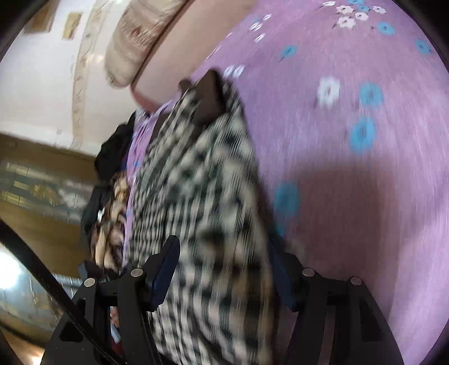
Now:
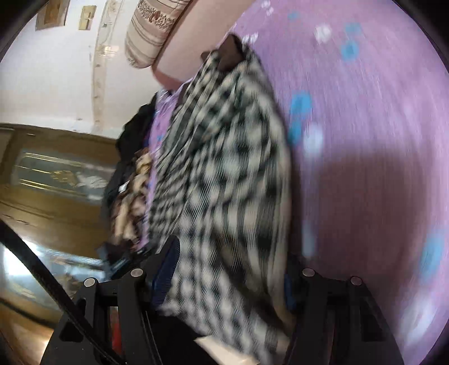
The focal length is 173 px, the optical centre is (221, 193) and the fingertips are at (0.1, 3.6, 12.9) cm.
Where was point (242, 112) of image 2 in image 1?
[218, 181]
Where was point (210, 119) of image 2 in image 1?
[183, 182]
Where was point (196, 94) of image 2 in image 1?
[169, 146]
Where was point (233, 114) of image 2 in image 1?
[208, 182]
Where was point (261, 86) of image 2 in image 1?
[242, 161]
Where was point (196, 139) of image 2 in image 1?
[169, 200]
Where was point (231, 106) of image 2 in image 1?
[206, 175]
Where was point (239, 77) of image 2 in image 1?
[216, 138]
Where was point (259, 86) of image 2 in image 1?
[240, 160]
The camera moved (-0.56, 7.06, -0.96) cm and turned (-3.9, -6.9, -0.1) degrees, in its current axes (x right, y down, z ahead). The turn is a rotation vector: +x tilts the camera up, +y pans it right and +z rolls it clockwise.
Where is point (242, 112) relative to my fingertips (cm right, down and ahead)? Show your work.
Same point in image 1: (218, 181)
Lens distortion: too large to triangulate
Estimated depth ≈ 17.0 cm
Right of the camera ≈ 2.1 cm
Down from the camera ≈ -8.6 cm
Offset = (right, down, depth) - fingertips = (2.1, -8.6, 17.0) - (0.1, 3.6, 12.9) = (2.0, -12.2, 4.1) cm
If I closed now, would that point be between the fingertips? no
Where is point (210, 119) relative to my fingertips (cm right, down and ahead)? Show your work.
Same point in image 1: (183, 182)
Lens distortion: too large to triangulate
Estimated depth ≈ 21.2 cm
Right of the camera ≈ -1.6 cm
Down from the camera ≈ -9.6 cm
Offset = (right, down, depth) - fingertips = (-1.6, -9.6, 21.2) - (0.1, 3.6, 12.9) = (-1.7, -13.2, 8.3) cm
If I closed now, would that point be between the fingertips? no
